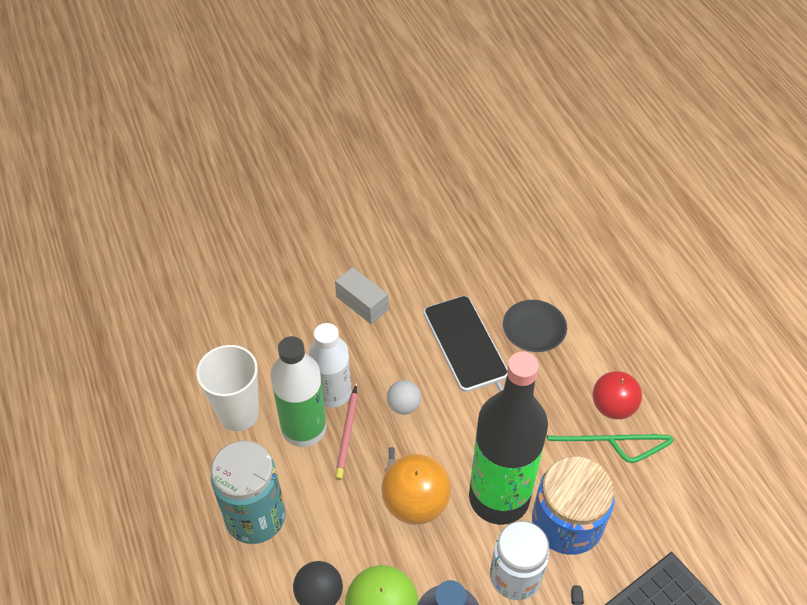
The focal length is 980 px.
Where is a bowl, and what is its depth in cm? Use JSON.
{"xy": [534, 325], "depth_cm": 137.1}
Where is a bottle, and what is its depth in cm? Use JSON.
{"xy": [508, 446], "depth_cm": 104.7}
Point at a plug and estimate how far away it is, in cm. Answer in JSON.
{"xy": [577, 595], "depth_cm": 113.8}
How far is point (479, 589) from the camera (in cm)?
115.2
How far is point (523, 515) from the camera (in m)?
1.207
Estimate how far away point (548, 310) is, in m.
1.378
